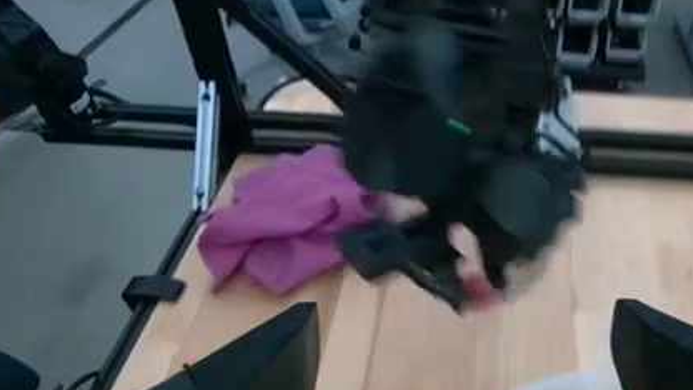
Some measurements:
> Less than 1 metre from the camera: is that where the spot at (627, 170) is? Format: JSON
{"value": true}
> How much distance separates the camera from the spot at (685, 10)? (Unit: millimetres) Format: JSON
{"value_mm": 2608}
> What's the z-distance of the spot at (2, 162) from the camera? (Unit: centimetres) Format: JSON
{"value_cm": 226.7}
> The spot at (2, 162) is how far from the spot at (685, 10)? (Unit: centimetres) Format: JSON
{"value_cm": 317.0}
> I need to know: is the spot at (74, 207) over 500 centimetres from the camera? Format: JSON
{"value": false}
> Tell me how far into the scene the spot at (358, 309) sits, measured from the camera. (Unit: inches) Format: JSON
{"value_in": 21.1}
